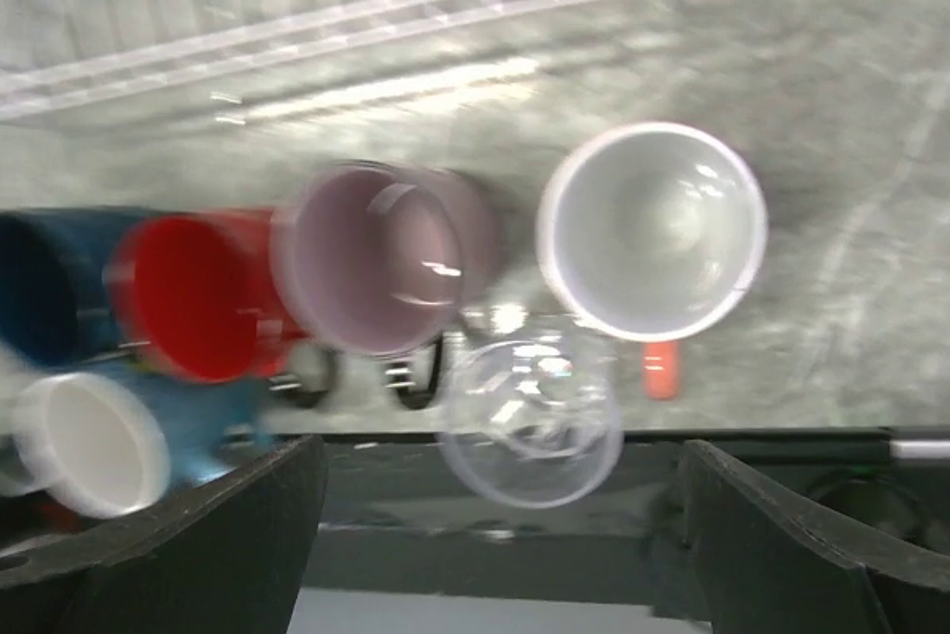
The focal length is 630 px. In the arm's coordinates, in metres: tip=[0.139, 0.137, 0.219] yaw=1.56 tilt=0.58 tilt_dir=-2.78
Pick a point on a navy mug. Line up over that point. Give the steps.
Navy mug: at (58, 322)
Where the gripper would land: (605, 285)
Gap right in the image ~ -0.324 m
Gap up in the image ~ -0.024 m
Image right, in the arm's axes = (cos(yaw), sin(yaw)) = (cos(1.56), sin(1.56)) = (0.011, 1.000)
Image up, in the arm's axes = (-sin(yaw), cos(yaw)) = (-1.000, 0.011)
Move = gap right * image right + gap up * image up = -0.324 * (0.011, 1.000) + (-0.024) * (-1.000, 0.011) = (0.020, -0.324) m
Target = tip + move = (0.139, 0.137) + (0.020, -0.324) = (0.159, -0.187) m
Length of the move = sqrt(0.020**2 + (-0.324)**2) = 0.325 m
Lined up before moving (within 0.02 m)? 0.325 >= 0.02, so no
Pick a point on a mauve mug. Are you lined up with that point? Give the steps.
Mauve mug: at (384, 250)
Where the gripper would land: (605, 285)
Gap right in the image ~ -0.127 m
Gap up in the image ~ 0.018 m
Image right, in the arm's axes = (cos(yaw), sin(yaw)) = (cos(1.56), sin(1.56)) = (0.011, 1.000)
Image up, in the arm's axes = (-sin(yaw), cos(yaw)) = (-1.000, 0.011)
Move = gap right * image right + gap up * image up = -0.127 * (0.011, 1.000) + 0.018 * (-1.000, 0.011) = (-0.019, -0.127) m
Target = tip + move = (0.139, 0.137) + (-0.019, -0.127) = (0.120, 0.010) m
Length of the move = sqrt((-0.019)**2 + (-0.127)**2) = 0.128 m
Lined up (within 0.02 m)? 0.128 >= 0.02, so no
